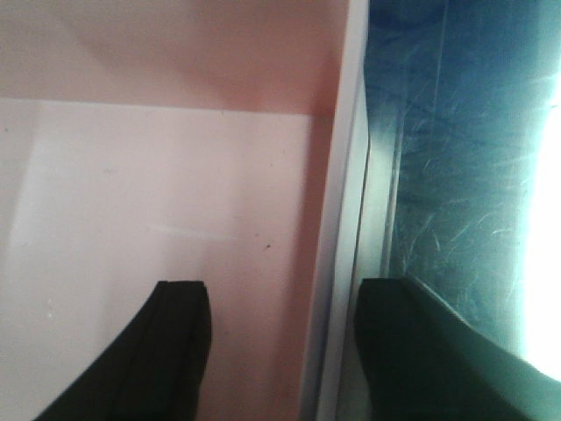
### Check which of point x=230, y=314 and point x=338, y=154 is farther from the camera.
point x=230, y=314

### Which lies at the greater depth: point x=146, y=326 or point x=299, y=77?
point x=299, y=77

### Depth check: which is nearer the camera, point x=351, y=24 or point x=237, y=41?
point x=351, y=24

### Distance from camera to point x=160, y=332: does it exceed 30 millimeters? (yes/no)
yes

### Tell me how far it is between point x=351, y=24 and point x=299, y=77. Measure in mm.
70

